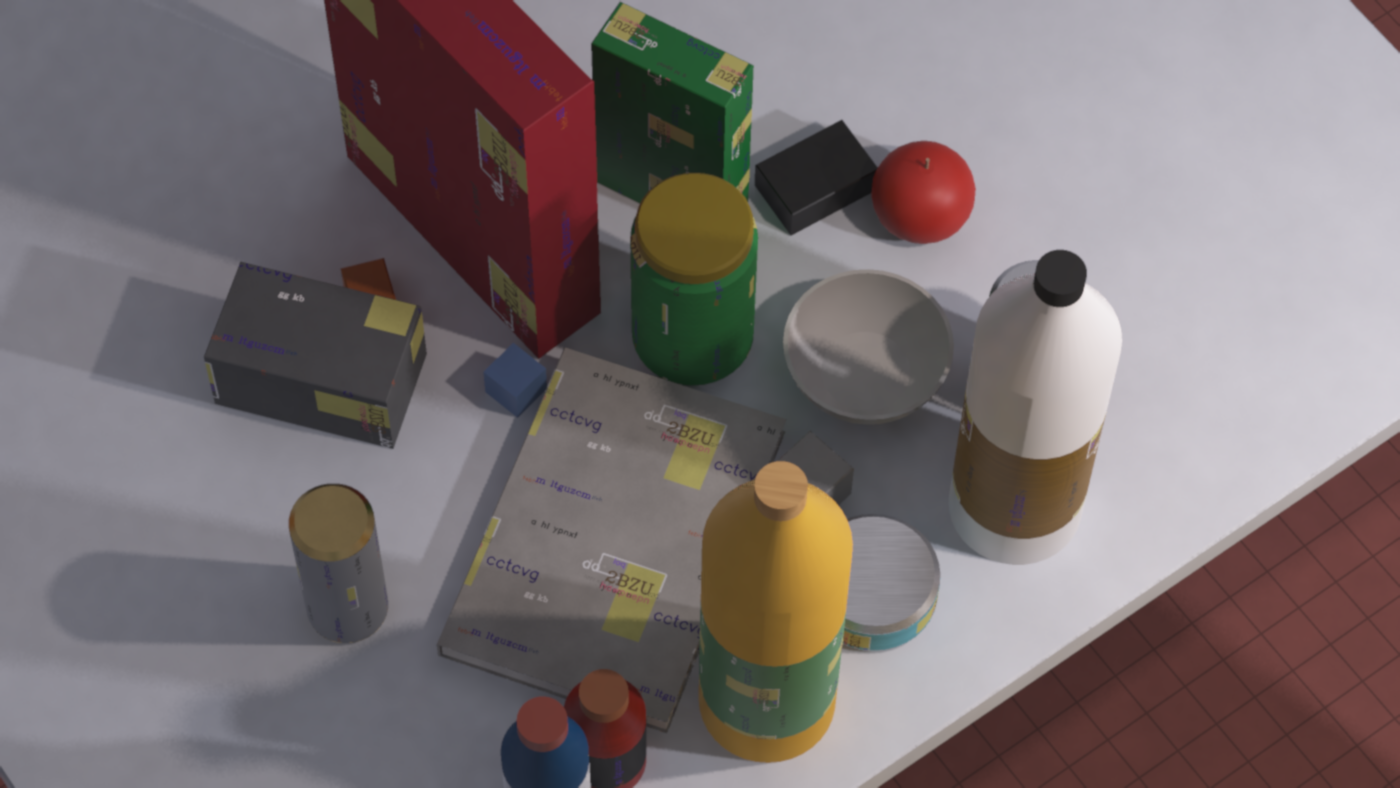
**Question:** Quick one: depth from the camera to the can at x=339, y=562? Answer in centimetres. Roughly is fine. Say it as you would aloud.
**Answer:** Two hundred twenty-one centimetres

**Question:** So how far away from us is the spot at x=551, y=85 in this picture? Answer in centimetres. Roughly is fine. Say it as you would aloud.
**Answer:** Two hundred seventeen centimetres

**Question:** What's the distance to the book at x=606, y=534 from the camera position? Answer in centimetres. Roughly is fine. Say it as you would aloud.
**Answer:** Two hundred thirty-four centimetres

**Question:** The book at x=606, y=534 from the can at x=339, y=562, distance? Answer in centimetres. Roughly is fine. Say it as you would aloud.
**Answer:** Twenty-one centimetres

